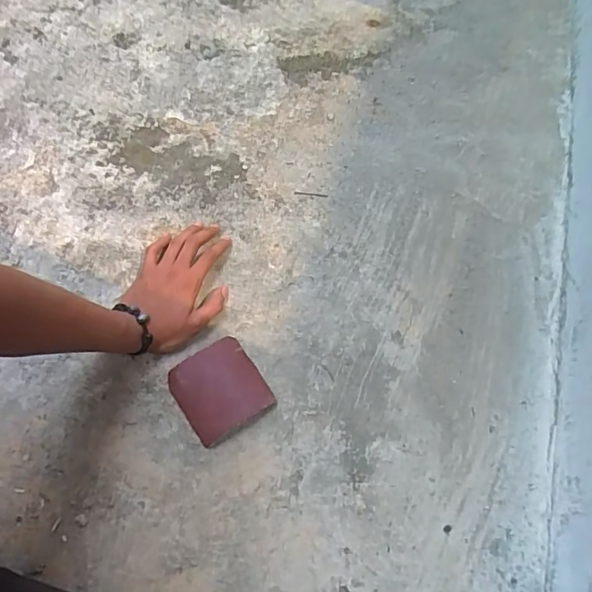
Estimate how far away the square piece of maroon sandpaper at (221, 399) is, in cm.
56.7
